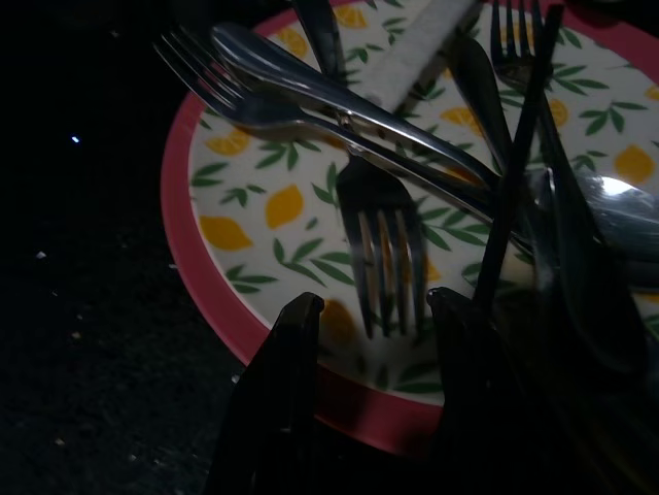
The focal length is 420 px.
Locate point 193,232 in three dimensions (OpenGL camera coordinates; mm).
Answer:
(-47, 5, -139)

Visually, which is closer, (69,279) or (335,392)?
(335,392)

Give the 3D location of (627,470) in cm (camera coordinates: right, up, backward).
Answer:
(6.6, -5.0, -9.3)

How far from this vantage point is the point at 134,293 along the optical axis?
14.2 centimetres

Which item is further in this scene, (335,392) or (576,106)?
(576,106)

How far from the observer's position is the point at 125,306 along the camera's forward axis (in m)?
0.140

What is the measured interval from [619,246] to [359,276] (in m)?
0.077

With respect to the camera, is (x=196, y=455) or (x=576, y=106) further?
(x=576, y=106)

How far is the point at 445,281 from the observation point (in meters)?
0.126

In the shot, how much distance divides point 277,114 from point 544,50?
0.110 meters

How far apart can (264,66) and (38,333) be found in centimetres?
11.7

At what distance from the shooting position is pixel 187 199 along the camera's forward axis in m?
0.146

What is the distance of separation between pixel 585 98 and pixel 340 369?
14.4 centimetres

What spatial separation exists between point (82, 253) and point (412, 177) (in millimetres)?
121

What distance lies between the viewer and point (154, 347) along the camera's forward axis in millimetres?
133

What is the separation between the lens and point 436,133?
0.500ft

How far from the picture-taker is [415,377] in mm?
110

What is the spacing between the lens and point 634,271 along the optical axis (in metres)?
0.122

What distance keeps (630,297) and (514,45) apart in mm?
120

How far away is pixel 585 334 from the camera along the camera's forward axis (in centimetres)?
10.5

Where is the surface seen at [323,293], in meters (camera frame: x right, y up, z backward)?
(-0.003, -0.014, -0.128)
